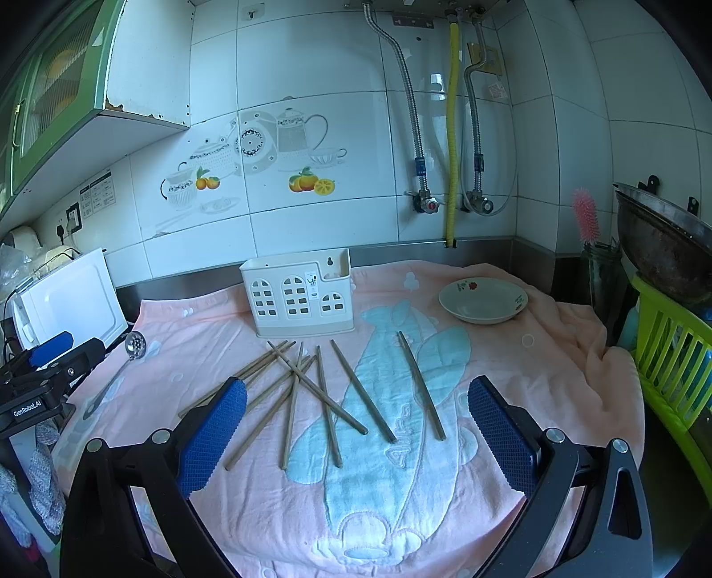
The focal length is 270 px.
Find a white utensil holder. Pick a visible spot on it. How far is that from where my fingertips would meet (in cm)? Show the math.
Where the fingertips would meet: pixel (357, 377), depth ≈ 12.9 cm
White utensil holder: pixel (297, 294), depth ≈ 46.7 cm
Ahead = object depth - fingertip depth = 46.7 - 12.9 = 33.8 cm
Right of the fingertips ≈ -10.0 cm
Down from the fingertips ≈ -5.1 cm
Total distance = sqrt(ahead^2 + right^2 + down^2) = sqrt(33.8^2 + (-10.0)^2 + (-5.1)^2) = 35.6 cm
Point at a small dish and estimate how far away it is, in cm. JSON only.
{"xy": [475, 299], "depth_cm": 54.1}
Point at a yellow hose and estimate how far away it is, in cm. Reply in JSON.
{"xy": [451, 141], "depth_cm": 47.6}
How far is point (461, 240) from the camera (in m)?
0.600
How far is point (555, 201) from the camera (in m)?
0.442
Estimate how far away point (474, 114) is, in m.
0.458
